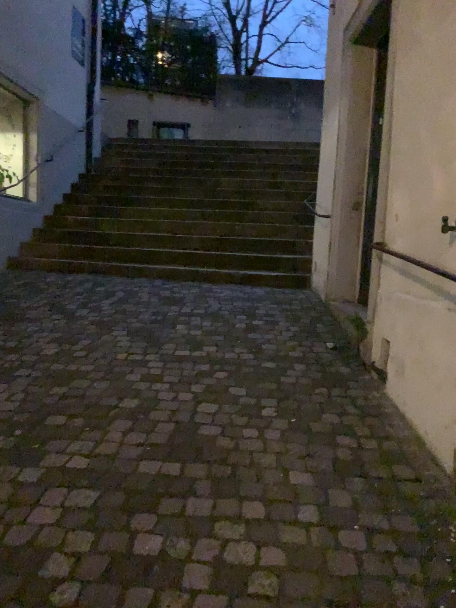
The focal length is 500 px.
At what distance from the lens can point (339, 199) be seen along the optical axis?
415 cm

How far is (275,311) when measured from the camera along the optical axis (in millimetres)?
4141

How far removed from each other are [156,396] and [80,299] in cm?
201

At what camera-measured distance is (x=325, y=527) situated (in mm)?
1661

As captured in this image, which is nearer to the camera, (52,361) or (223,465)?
(223,465)

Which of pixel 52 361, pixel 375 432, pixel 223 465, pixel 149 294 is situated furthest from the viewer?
pixel 149 294

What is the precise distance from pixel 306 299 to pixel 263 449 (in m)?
2.51

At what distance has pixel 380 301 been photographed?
2.91 metres

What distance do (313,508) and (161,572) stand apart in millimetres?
579

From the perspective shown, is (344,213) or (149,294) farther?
(149,294)

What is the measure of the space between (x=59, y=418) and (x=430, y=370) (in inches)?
66.2

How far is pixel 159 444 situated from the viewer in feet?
7.02

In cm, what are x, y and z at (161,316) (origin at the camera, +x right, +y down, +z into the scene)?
(-51, 15, 394)

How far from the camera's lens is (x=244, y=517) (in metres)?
1.70

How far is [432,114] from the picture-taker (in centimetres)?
231

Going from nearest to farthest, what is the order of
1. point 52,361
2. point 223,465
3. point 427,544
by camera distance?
point 427,544 → point 223,465 → point 52,361

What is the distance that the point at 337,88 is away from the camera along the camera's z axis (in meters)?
4.17

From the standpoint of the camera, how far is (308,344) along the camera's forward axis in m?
3.44

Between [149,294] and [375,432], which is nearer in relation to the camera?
[375,432]

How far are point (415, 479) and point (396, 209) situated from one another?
4.56ft

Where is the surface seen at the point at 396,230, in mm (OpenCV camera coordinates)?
(904, -357, 2684)

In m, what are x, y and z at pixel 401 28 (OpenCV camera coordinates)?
(0.92, -1.42, 2.65)

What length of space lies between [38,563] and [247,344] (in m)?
2.08
